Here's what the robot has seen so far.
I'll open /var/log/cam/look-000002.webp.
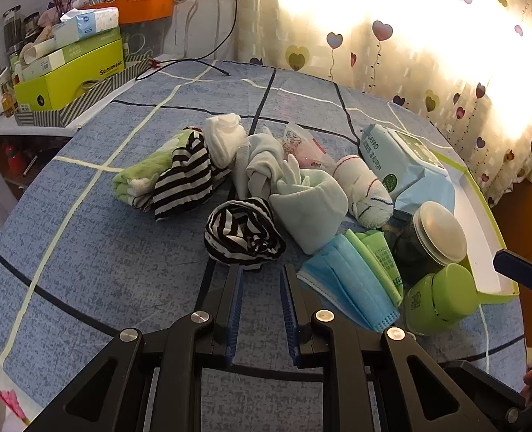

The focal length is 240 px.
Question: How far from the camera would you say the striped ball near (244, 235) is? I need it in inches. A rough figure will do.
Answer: about 7 inches

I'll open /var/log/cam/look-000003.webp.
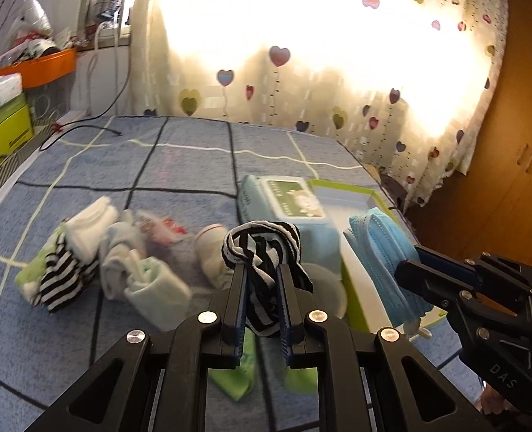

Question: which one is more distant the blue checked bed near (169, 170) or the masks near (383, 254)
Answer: the blue checked bed

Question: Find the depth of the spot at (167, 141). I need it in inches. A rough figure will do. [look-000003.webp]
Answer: about 17 inches

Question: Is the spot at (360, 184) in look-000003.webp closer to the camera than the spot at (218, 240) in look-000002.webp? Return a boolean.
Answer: false

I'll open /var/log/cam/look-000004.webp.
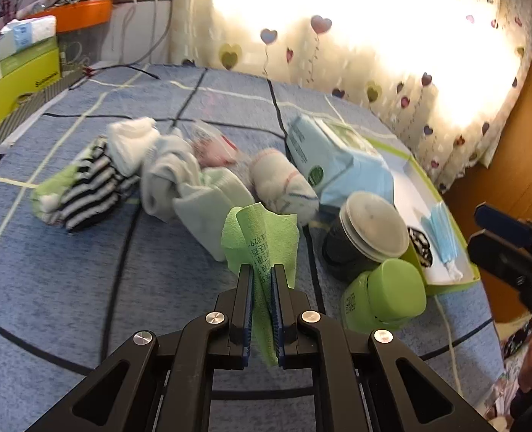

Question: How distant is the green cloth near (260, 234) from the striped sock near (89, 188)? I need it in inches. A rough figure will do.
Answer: about 6 inches

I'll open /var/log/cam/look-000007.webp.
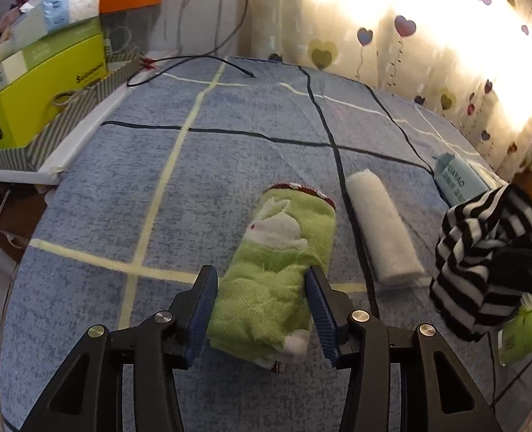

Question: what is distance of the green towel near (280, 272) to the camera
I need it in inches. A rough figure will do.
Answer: about 5 inches

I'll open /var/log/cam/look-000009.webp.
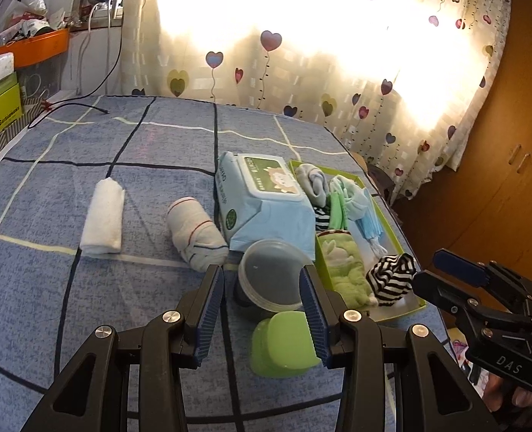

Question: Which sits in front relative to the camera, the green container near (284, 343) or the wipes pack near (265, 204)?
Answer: the green container

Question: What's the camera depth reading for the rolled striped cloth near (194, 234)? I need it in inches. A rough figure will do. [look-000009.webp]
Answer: about 8 inches

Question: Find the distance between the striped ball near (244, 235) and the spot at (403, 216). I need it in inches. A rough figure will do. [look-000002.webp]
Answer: about 7 inches

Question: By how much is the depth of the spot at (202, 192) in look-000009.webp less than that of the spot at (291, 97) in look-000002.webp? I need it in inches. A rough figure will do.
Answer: 4 inches

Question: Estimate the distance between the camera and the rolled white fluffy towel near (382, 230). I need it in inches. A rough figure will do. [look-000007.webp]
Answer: about 6 inches

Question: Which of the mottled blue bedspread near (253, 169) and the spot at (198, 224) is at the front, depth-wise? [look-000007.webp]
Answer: the spot at (198, 224)

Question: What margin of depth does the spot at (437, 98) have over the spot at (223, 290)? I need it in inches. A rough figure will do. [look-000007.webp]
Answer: about 17 inches

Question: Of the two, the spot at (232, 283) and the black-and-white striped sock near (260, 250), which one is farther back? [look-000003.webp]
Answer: the black-and-white striped sock near (260, 250)

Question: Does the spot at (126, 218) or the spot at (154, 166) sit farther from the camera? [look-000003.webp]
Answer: the spot at (154, 166)

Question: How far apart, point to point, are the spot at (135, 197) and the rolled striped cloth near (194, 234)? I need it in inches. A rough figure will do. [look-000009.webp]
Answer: about 5 inches

